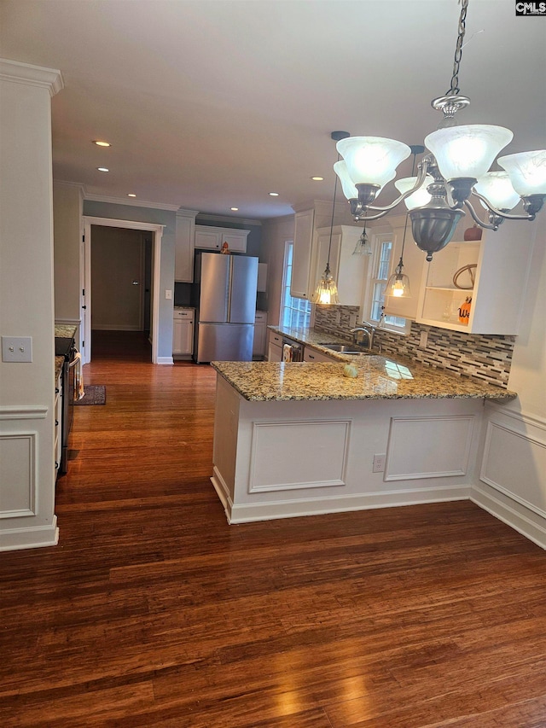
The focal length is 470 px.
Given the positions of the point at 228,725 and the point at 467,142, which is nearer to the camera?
the point at 467,142

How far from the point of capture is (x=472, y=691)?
184cm

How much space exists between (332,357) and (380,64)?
9.29ft

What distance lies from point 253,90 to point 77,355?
2373 millimetres

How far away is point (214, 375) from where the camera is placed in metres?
6.89

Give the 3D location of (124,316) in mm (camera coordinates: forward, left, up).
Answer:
(10633, 3346, 1074)

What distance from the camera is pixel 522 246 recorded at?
3061 millimetres

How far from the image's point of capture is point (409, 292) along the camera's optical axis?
11.4 feet

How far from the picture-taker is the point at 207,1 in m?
1.55

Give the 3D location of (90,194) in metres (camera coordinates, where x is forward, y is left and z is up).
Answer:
(6.35, 2.46, 2.28)

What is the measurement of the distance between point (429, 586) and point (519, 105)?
238 centimetres

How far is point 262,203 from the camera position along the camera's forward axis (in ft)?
19.9

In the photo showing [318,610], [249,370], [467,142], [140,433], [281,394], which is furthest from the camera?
[140,433]

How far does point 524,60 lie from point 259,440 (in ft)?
7.28

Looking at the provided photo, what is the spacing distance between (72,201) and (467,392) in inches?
191

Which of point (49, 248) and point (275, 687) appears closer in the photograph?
point (275, 687)

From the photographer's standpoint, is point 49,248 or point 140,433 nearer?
point 49,248

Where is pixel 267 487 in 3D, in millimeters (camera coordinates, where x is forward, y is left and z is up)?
(2996, 35, -783)

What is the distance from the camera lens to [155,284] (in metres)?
7.21

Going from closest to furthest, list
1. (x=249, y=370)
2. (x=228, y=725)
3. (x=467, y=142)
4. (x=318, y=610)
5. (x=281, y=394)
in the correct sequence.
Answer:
(x=467, y=142), (x=228, y=725), (x=318, y=610), (x=281, y=394), (x=249, y=370)

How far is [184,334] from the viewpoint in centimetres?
780

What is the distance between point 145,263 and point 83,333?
4.15 meters

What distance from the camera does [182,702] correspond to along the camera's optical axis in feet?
5.57
